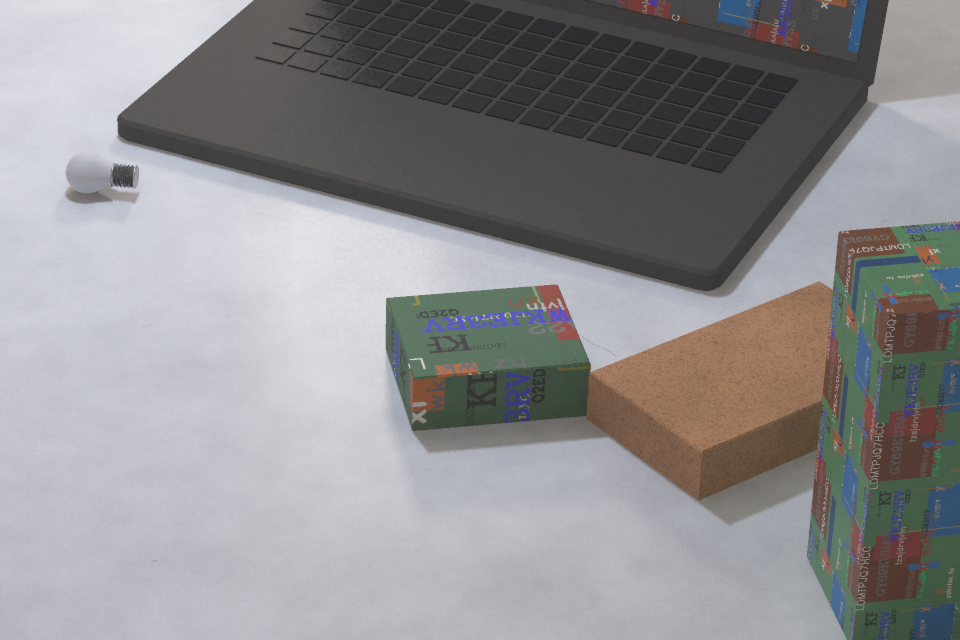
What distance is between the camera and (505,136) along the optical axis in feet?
5.74

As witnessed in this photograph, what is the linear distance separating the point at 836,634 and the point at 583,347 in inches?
7.92

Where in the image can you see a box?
(722, 394)

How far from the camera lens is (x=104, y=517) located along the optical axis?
147.7cm

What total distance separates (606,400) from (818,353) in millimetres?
101

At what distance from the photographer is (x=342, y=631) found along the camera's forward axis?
4.640 feet

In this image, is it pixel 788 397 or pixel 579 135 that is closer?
pixel 788 397

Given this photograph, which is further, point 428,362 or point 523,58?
point 523,58

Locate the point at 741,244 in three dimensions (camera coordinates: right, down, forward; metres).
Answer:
(0.127, -0.037, 1.667)

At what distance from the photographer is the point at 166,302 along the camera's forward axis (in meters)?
1.63

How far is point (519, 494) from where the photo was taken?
1501 millimetres

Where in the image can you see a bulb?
(99, 173)

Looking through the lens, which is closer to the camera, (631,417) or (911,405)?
(911,405)

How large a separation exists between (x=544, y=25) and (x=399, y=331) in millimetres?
344

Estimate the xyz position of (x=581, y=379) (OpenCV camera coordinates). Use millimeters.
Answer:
(45, 27, 1543)

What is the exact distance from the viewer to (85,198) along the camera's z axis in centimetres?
170.7

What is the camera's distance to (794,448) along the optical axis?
1.53 meters

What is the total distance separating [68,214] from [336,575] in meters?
0.33

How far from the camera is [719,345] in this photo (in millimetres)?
1559
